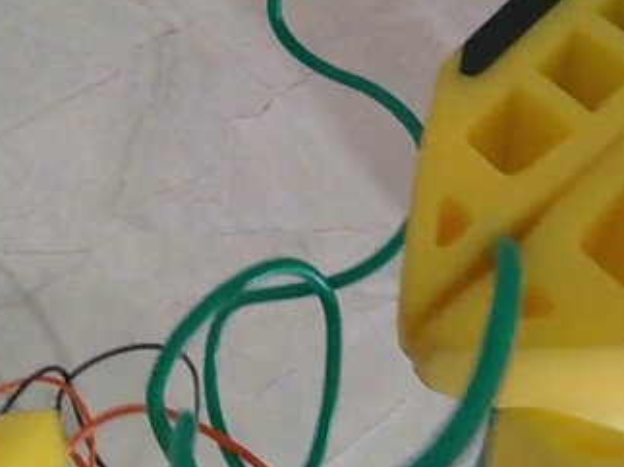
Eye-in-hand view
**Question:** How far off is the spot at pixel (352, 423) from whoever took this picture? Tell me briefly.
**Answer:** The depth is 0.318 m.

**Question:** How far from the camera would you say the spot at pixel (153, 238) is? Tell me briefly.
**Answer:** Its depth is about 0.281 m.

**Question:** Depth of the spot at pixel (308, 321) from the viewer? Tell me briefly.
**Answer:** Depth: 0.318 m.

